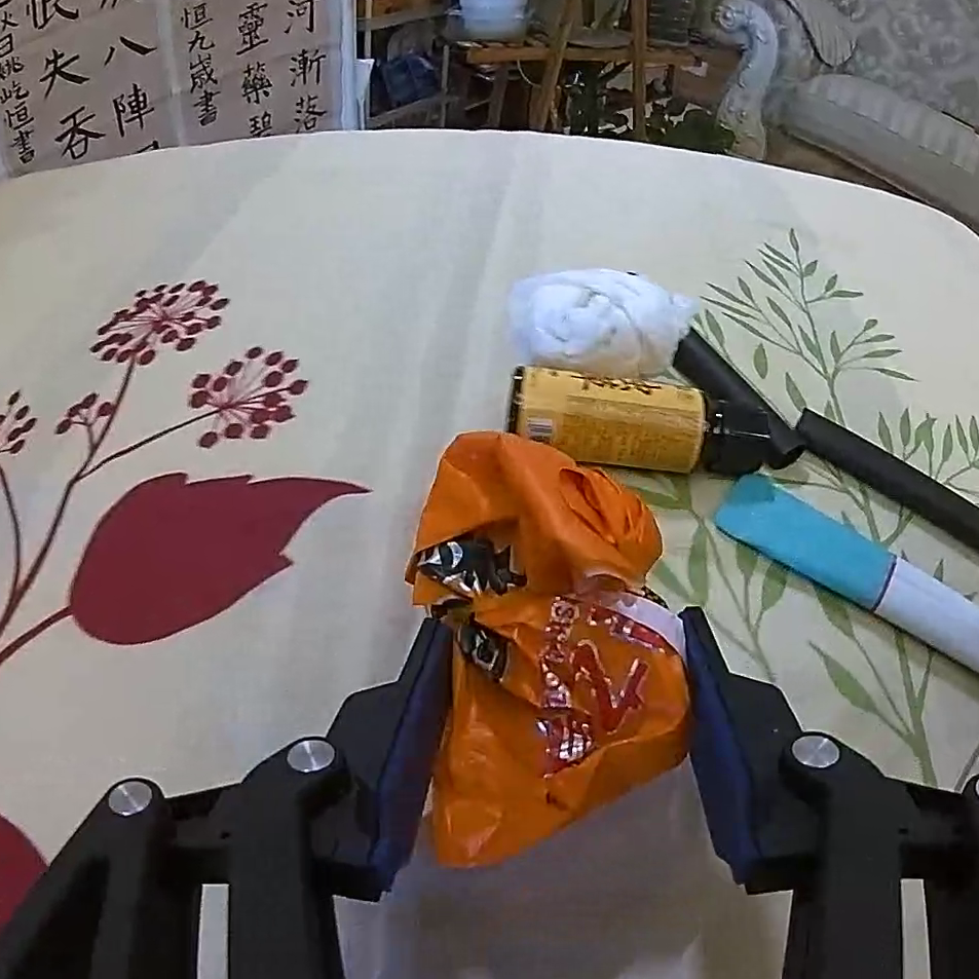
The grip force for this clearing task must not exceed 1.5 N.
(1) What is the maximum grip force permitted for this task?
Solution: The maximum permitted grip force is 1.5 N.
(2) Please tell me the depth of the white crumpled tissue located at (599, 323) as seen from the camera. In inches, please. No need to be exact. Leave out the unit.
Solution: 6
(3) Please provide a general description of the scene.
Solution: A table with a cream cloth printed with red and green plant designs holds a crumpled orange wrapper, a yellow bottle with a black cap, a crumpled white tissue, black stick-like items and a teal and white object. A black two-jawed device reaches in from the near side of the table. Sheets of calligraphy, plants and a pale upholstered seat are visible in the background.
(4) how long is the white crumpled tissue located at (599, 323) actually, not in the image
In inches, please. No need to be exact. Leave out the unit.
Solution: 2
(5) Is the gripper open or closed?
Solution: The gripper is open, with its two jaws apart.
